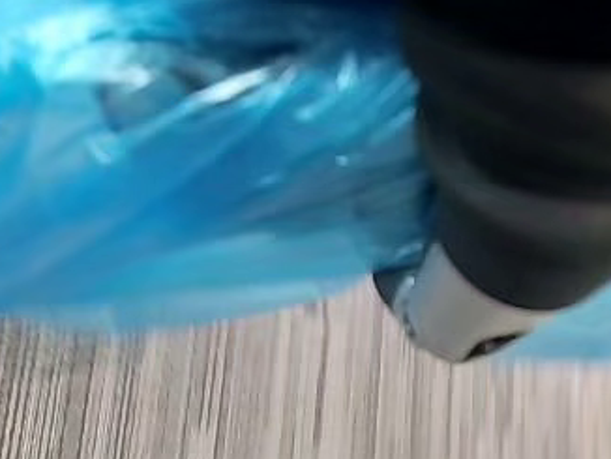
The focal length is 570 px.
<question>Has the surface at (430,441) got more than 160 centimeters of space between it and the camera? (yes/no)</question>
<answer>No</answer>
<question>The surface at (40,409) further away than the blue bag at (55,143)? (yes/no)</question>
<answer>Yes</answer>
